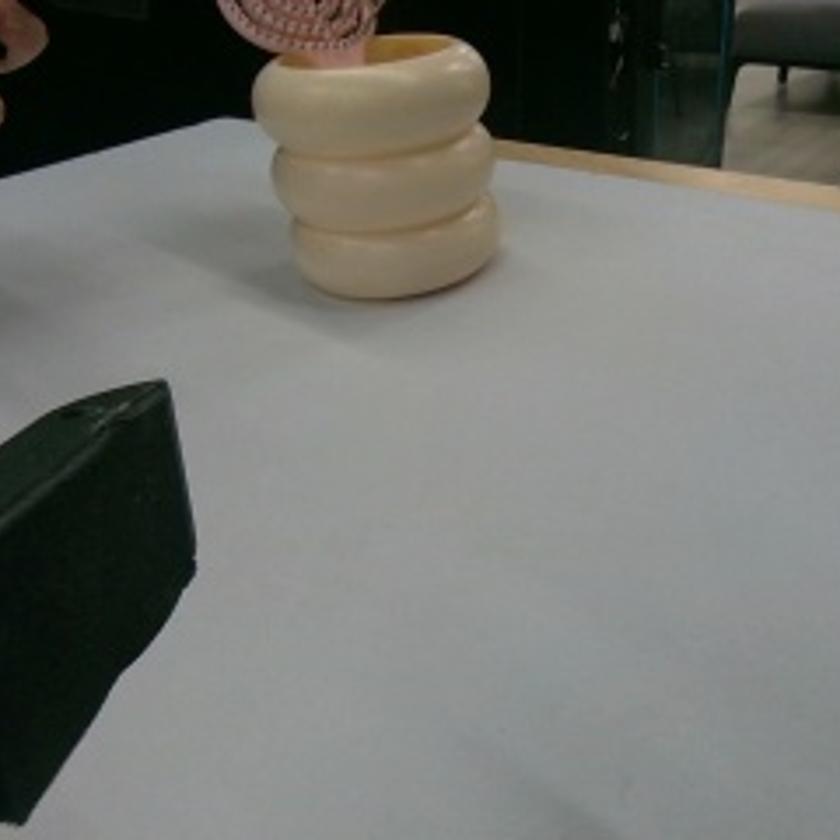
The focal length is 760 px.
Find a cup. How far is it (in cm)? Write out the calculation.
Position in the image: (379, 166)
Edges: (364, 64), (421, 291)
Size in the image = √((421 - 364)² + (291 - 64)²) = 234 px
Physical size ≈ 9.5 cm
Distance = focal length × physical size / size in the image = 760 × 9.5 / 234 = 30.9 cm
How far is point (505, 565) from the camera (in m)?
0.208
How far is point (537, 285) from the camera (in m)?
0.355
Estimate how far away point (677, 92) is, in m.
1.736
